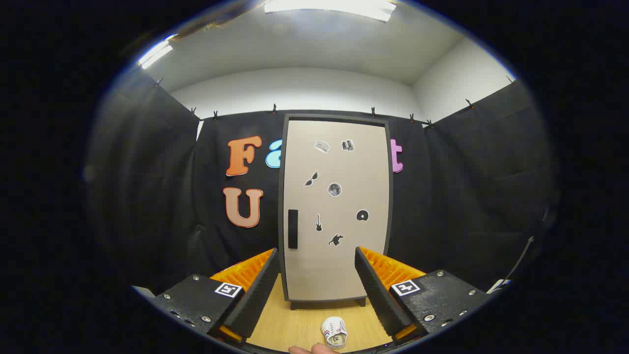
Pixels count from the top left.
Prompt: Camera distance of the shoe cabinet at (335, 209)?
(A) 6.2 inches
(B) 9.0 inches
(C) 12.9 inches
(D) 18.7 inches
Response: D

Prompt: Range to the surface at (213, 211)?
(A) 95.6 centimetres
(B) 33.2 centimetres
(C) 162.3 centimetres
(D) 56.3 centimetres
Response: A

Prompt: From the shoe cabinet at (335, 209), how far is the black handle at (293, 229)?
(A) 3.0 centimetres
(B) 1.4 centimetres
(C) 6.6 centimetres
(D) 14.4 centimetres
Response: D

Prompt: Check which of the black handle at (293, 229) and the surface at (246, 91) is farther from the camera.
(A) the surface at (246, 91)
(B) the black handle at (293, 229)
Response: A

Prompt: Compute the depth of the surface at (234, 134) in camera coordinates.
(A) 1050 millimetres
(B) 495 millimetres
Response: A

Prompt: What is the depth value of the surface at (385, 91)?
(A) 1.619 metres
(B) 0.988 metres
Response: A

